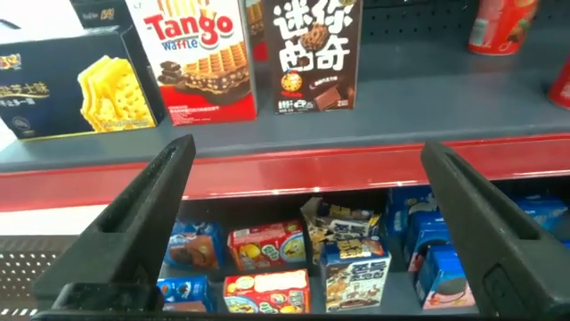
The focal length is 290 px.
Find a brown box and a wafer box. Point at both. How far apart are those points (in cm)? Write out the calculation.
Brown box: at (312, 29), depth ≈ 27.5 cm
Wafer box: at (192, 30), depth ≈ 26.3 cm
Difference in the image plane ≈ 10.9 cm
Depth difference = 27.5 - 26.3 = 1.2 cm
Total distance = √(difference in the image plane² + depth difference²) = √(10.9² + 1.2²) = 11.0 cm
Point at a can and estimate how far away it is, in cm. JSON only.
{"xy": [505, 16], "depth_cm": 38.6}
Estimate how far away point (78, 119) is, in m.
0.318
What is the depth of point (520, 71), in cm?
37.8
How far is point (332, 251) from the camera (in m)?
0.484
